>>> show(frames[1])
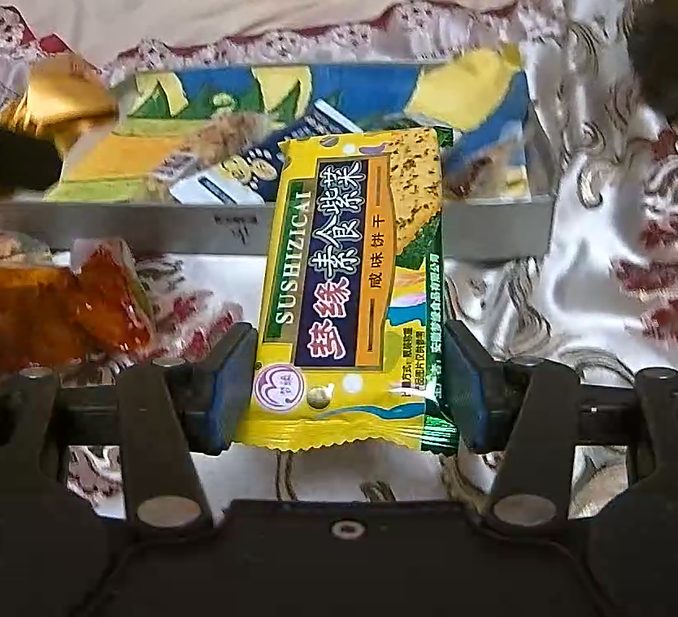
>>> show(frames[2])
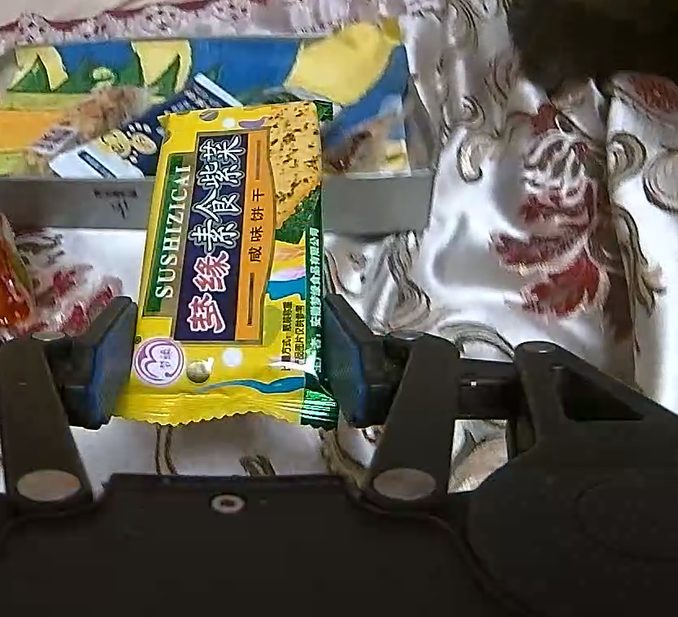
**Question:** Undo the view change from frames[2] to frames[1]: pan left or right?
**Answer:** right

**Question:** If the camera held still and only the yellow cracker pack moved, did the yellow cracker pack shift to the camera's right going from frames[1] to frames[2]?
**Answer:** no

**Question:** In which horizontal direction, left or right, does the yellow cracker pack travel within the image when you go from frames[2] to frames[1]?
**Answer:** right

